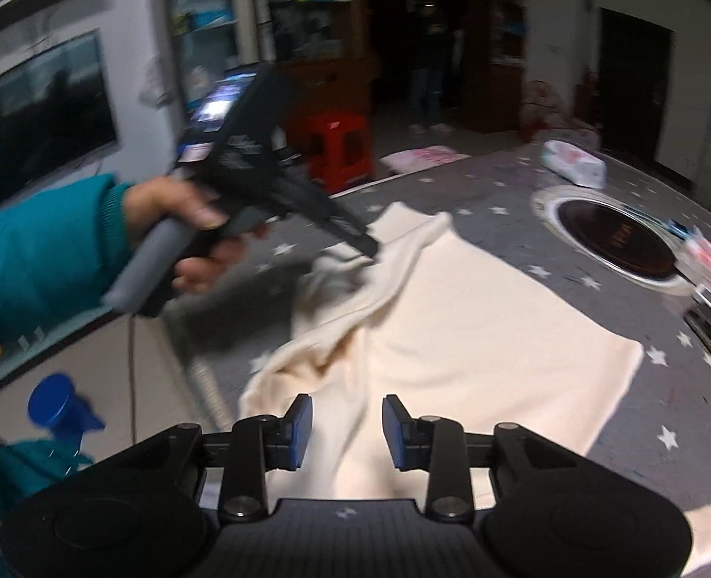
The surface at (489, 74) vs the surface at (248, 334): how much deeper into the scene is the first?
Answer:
2.776 m
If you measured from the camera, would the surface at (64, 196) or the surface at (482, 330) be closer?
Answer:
the surface at (64, 196)
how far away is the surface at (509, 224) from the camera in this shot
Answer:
0.451 m
